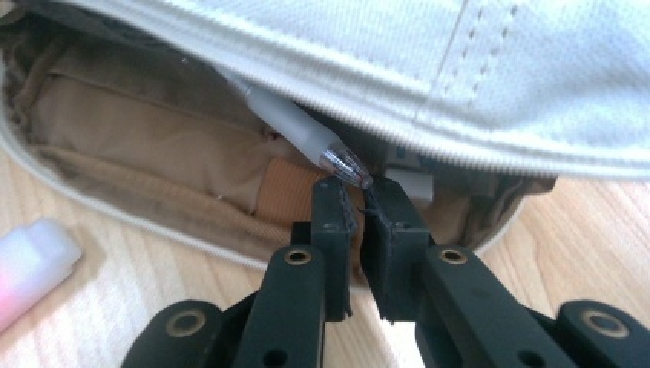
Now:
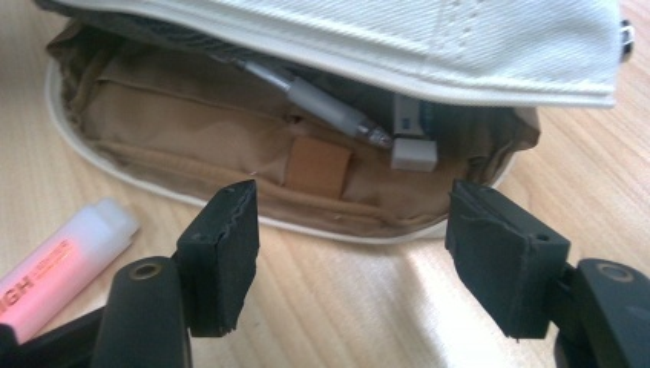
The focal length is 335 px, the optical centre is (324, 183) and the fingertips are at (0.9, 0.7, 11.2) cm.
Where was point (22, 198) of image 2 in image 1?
out of view
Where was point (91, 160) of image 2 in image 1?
[30, 169]
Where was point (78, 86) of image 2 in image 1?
[26, 79]
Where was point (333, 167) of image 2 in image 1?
[310, 198]
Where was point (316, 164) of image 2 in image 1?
[292, 193]
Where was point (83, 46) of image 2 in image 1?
[32, 33]
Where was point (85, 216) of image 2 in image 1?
[14, 241]
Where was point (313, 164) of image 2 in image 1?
[288, 193]
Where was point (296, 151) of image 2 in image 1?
[271, 174]
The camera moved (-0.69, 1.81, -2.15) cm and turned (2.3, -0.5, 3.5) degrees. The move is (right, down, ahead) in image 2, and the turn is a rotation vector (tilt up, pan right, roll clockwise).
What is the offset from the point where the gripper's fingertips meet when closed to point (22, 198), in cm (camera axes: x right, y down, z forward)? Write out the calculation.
Same point in image 1: out of view, so can't triangulate
Estimated depth: about 16.0 cm
Right of the camera: about -14.6 cm
Down from the camera: about 0.7 cm
Offset = (right, down, depth) - fingertips = (-14.6, 0.7, 16.0) - (0.9, 0.7, 11.2) = (-15.5, 0.0, 4.8) cm
If I closed now, would that point be between the fingertips? no
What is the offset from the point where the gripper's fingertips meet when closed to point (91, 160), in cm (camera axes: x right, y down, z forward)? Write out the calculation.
Same point in image 1: (30, 169)
Lens distortion: small
With the camera's turn undone = (30, 169) rotated by (-2.3, 0.5, -3.5) degrees = (35, 200)
Disparity in x = 35 - 91 = -56 px
Pixels from centre = 35 - 324 = -289 px
Depth = (focal length * move right - pixels from centre * move ahead) / disparity = (335 * (-0.69) - (-289) * (-2.15)) / (-56) = (-231.15 - 621.35) / (-56) = -852.5 / (-56) = 15.2 cm
Right of the camera = (x - centre x) * depth / focal length = (91 - 324) * 15.2 / 335 = -10.6 cm
Down from the camera = (y - centre y) * depth / focal length = (160 - 183) * 15.2 / 335 = -1.0 cm
Offset = (right, down, depth) - fingertips = (-10.6, -1.0, 15.2) - (0.9, 0.7, 11.2) = (-11.5, -1.7, 4.0) cm
If I closed now, would that point be between the fingertips? no
